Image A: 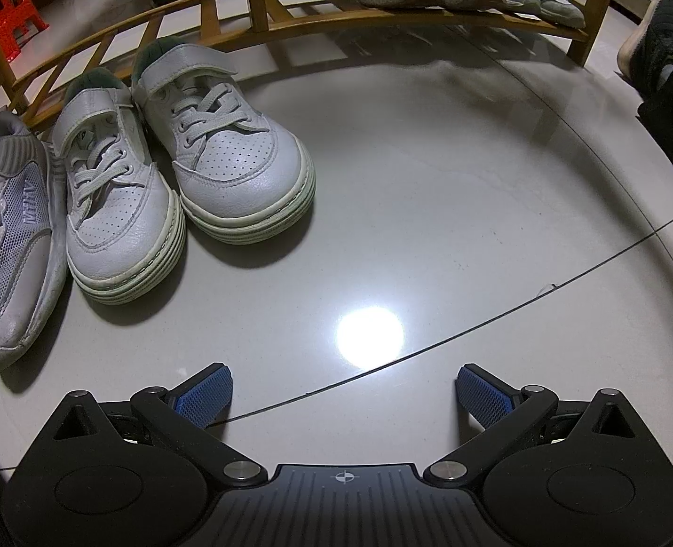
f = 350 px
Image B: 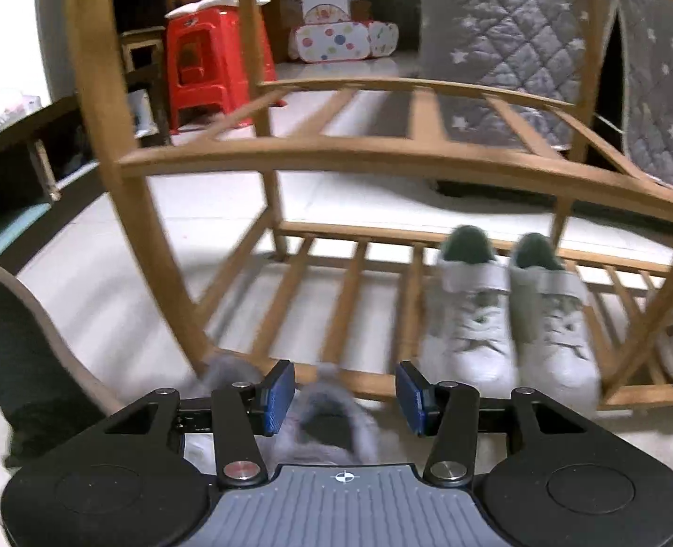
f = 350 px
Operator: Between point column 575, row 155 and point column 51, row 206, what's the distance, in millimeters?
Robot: 947 millimeters
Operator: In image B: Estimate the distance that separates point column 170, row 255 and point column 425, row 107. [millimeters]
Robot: 216 millimeters
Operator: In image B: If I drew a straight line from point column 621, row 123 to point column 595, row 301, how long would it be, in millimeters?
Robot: 315 millimeters
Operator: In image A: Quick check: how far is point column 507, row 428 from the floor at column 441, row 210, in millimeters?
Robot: 157 millimeters
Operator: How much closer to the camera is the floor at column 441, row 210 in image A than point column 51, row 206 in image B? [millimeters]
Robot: 386 millimeters
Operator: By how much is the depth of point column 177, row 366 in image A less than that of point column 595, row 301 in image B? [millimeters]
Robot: 214 millimeters
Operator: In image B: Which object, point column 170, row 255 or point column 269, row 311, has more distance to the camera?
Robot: Point column 269, row 311
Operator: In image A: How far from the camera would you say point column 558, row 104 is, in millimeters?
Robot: 286 millimeters
